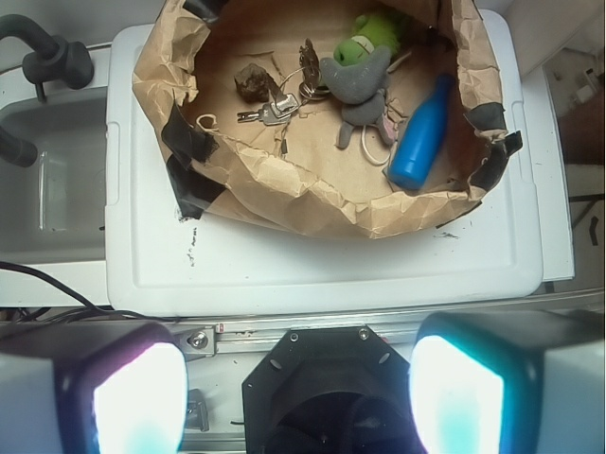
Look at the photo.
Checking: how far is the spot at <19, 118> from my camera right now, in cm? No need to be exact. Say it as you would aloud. thirty-two centimetres
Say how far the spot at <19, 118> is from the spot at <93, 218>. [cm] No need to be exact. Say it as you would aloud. fifteen centimetres
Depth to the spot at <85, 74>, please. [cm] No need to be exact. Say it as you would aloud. thirty centimetres
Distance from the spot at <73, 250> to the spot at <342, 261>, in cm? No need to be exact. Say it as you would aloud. twenty-seven centimetres
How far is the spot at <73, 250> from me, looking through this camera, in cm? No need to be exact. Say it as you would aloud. thirty-one centimetres
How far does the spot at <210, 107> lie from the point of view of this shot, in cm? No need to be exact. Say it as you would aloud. thirty centimetres
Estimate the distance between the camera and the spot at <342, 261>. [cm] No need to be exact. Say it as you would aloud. twenty-eight centimetres
